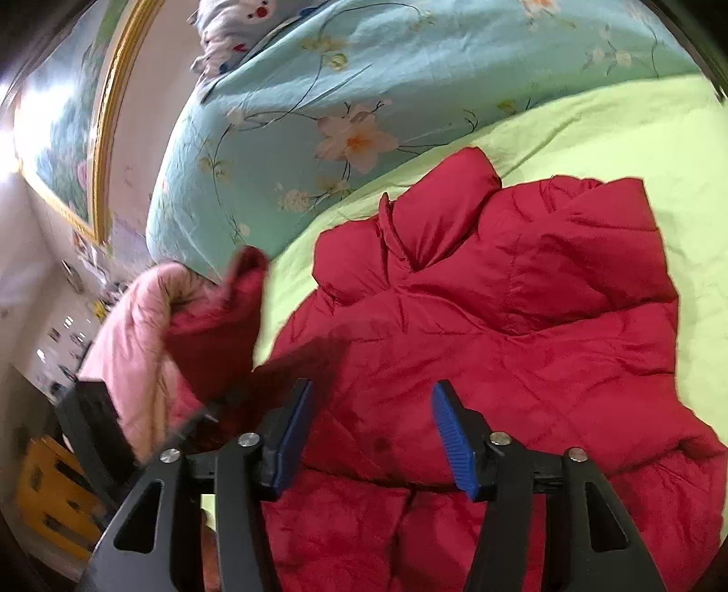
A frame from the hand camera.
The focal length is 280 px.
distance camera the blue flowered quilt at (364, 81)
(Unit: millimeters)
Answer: 249
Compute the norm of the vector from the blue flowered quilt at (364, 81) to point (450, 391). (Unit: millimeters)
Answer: 338
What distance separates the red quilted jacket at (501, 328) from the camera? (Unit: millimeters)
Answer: 173
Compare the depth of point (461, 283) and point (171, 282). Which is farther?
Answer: point (171, 282)
